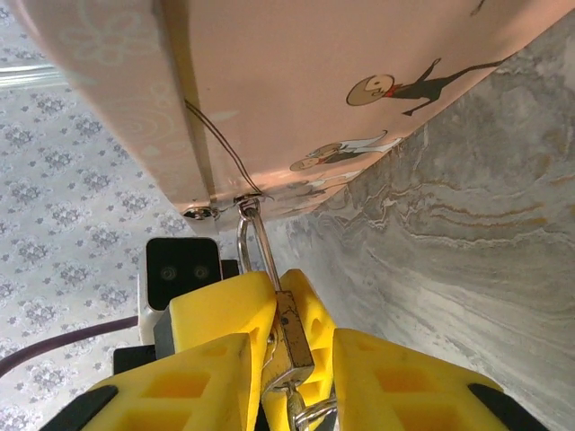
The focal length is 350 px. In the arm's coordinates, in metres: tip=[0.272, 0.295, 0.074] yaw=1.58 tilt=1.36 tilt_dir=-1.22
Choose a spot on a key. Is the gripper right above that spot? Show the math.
Key: pixel (304, 415)
Where the gripper would land: (482, 303)
Error right in the image ≈ 0.005 m (measured in the arm's xy plane; from this camera angle, the point appears left of the landing spot)
Error up in the image ≈ -0.043 m
Image right, in the arm's axes = (cos(yaw), sin(yaw)) = (cos(1.58), sin(1.58)) = (-0.009, 1.000)
Image up, in the arm's axes = (-sin(yaw), cos(yaw)) = (-1.000, -0.009)
Move = error right × image right + error up × image up = 0.005 × (-0.009, 1.000) + (-0.043) × (-1.000, -0.009) = (0.043, 0.005) m
New position = tip + move = (0.272, 0.295) + (0.043, 0.005) = (0.315, 0.300) m
Length of the move = √(0.043² + 0.005²) = 0.043 m
Lined up (within 0.02 m)? 0.043 ≥ 0.02, so no
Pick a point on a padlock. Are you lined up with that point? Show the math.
Padlock: pixel (294, 339)
Where the gripper would land: (482, 303)
Error right in the image ≈ -0.008 m
Error up in the image ≈ -0.011 m
Image right, in the arm's axes = (cos(yaw), sin(yaw)) = (cos(1.58), sin(1.58)) = (-0.009, 1.000)
Image up, in the arm's axes = (-sin(yaw), cos(yaw)) = (-1.000, -0.009)
Move = error right × image right + error up × image up = -0.008 × (-0.009, 1.000) + (-0.011) × (-1.000, -0.009) = (0.011, -0.008) m
New position = tip + move = (0.272, 0.295) + (0.011, -0.008) = (0.283, 0.287) m
Length of the move = √(0.011² + (-0.008)²) = 0.014 m
Lined up (within 0.02 m)? 0.014 < 0.02, so yes
